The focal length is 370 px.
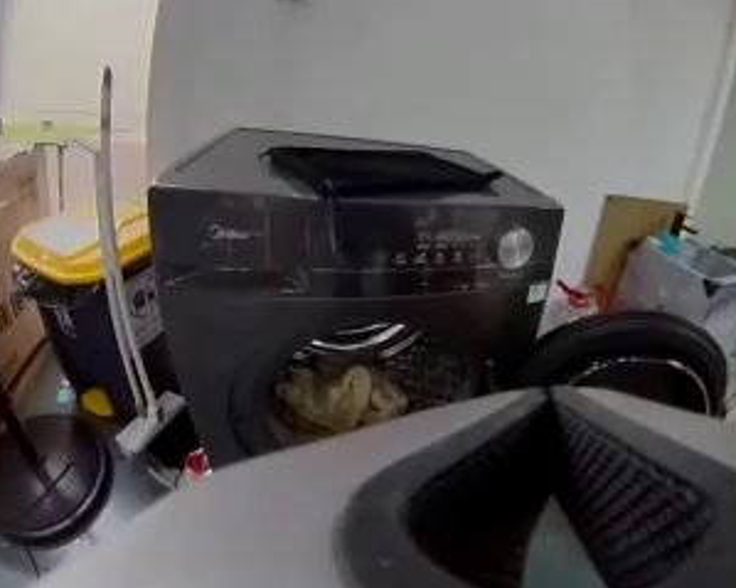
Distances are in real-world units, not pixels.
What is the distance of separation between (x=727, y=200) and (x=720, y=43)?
121.8 centimetres

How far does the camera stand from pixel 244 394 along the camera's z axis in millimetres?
613

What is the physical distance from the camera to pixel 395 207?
0.468m

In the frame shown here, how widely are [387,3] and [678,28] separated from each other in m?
1.264

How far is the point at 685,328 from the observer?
476mm

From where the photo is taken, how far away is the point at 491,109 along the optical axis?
1.082 m

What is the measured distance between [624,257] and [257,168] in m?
1.635

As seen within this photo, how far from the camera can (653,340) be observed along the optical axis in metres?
0.497

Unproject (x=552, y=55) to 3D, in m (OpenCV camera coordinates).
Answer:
(0.572, -0.820, 0.985)

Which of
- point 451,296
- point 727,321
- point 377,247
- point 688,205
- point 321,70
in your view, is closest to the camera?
point 377,247

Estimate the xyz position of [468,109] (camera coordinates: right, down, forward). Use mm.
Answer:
(292, -595, 1079)

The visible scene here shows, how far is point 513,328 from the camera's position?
2.023ft

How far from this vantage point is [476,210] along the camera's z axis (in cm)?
48.5

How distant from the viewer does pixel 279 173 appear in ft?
1.738

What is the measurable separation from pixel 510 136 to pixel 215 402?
1126 millimetres

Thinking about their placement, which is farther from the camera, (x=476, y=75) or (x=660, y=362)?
(x=476, y=75)

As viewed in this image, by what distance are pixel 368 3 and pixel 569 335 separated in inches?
40.54

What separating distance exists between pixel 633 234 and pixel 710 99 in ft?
2.790

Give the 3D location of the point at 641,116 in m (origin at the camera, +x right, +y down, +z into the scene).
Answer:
(1.093, -0.735, 1.127)

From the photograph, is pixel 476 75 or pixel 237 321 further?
pixel 476 75

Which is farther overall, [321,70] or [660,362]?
[321,70]

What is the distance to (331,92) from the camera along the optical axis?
1032 millimetres

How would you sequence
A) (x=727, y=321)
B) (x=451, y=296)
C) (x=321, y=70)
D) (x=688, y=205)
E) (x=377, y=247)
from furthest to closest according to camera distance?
(x=688, y=205) > (x=727, y=321) > (x=321, y=70) > (x=451, y=296) > (x=377, y=247)
